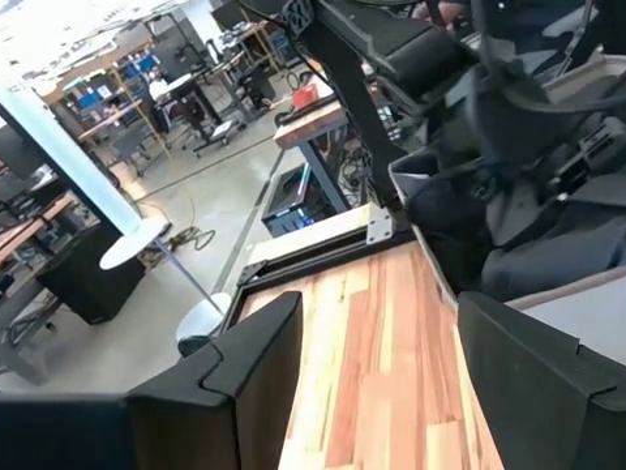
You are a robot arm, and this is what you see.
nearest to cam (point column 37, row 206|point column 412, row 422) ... point column 412, row 422
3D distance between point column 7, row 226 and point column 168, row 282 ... 1.51 m
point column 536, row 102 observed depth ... 0.30 m
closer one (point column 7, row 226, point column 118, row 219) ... point column 118, row 219
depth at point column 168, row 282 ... 3.85 m
